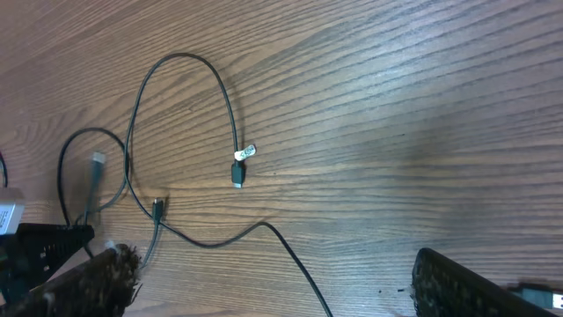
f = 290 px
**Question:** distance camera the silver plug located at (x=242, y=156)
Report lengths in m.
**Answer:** 0.296 m

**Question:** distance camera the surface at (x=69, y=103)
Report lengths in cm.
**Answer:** 39.9 cm

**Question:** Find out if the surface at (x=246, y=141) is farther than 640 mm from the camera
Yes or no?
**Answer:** no

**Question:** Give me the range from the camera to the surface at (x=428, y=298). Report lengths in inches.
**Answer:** 3.4 in

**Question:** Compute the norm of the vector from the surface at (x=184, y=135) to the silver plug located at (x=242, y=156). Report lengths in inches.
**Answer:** 3.2 in

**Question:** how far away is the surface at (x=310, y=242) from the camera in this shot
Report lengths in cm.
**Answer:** 28.8 cm

